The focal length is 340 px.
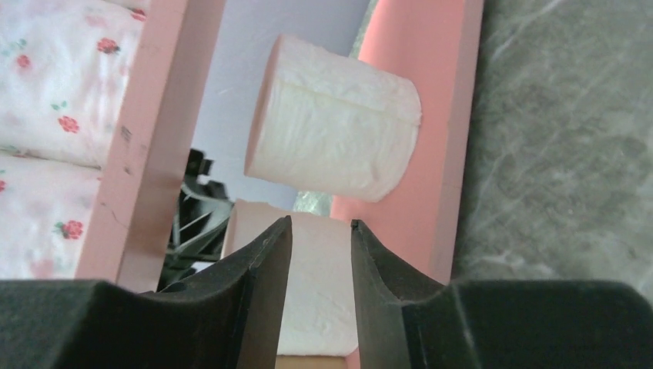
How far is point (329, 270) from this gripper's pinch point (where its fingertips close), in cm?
7.1

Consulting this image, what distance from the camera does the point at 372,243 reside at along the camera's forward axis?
110mm

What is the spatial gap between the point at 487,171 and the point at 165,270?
0.386 m

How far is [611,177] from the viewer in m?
0.135

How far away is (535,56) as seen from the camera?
0.603 ft

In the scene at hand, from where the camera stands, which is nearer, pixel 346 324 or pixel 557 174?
pixel 557 174

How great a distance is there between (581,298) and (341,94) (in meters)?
0.189

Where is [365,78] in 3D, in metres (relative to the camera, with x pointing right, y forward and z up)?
(0.022, 0.221, 0.069)

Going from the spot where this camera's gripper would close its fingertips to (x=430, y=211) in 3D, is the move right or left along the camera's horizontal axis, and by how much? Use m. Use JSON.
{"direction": "right", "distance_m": 0.064}

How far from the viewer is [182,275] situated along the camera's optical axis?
1.381 ft

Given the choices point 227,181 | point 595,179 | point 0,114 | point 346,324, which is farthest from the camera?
point 227,181

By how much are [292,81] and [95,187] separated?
0.123 metres

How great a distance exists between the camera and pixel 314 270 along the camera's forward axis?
20.6 centimetres

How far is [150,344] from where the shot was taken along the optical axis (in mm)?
42

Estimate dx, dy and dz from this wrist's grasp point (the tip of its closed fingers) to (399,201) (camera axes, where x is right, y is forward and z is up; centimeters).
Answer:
(5.2, 8.4, 0.5)

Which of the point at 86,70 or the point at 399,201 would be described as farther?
the point at 399,201

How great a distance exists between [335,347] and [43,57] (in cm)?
24.4

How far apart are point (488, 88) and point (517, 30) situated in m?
0.036

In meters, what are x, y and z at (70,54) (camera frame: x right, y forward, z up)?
(-0.135, 0.170, 0.066)

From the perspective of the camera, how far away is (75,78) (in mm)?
171

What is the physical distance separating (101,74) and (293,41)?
112mm

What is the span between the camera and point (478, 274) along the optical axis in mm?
190

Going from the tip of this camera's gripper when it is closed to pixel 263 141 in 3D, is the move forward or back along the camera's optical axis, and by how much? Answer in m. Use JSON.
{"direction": "forward", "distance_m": 0.053}

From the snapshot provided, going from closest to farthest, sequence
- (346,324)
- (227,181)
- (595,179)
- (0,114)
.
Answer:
(595,179), (0,114), (346,324), (227,181)

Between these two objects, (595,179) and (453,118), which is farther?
(453,118)

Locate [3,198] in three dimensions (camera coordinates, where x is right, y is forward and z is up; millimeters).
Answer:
(-157, 158, -8)

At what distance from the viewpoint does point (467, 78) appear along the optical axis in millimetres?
206
